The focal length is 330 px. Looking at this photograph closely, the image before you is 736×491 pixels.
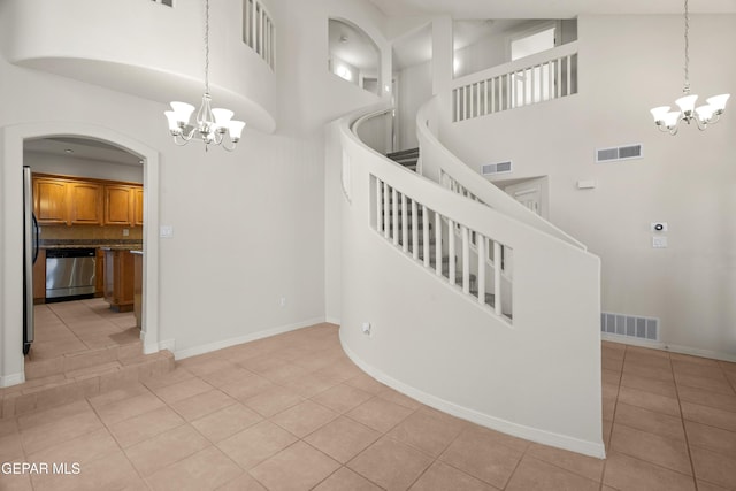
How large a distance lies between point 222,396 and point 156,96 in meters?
2.95

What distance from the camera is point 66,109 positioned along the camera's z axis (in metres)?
2.90

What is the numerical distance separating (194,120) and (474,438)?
4.07 metres

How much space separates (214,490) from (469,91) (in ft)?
19.1

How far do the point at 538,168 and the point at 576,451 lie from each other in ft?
11.9

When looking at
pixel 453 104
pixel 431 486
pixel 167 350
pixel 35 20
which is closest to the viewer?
pixel 431 486

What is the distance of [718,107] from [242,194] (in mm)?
4836

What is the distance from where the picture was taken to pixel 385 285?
2.93 m

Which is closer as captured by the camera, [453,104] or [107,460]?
[107,460]

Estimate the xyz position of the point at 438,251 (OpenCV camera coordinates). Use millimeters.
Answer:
(550, 45, 2551)

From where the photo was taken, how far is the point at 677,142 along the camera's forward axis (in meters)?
3.67

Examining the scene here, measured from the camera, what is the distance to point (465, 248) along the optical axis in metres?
2.37

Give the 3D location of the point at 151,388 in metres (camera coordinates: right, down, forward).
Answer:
(-1.94, 1.28, 2.94)

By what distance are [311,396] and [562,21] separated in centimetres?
699

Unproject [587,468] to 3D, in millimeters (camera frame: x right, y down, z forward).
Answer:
(1244, 1267, 1863)

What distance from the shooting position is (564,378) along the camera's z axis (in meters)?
2.02

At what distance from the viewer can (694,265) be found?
143 inches

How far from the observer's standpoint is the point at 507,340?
7.15ft

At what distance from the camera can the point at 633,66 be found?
12.9 feet

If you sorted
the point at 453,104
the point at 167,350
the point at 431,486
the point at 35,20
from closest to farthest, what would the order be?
the point at 431,486, the point at 35,20, the point at 167,350, the point at 453,104

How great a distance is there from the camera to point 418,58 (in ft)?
24.7

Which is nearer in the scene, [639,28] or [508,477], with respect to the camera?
[508,477]

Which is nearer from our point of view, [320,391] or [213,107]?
[320,391]
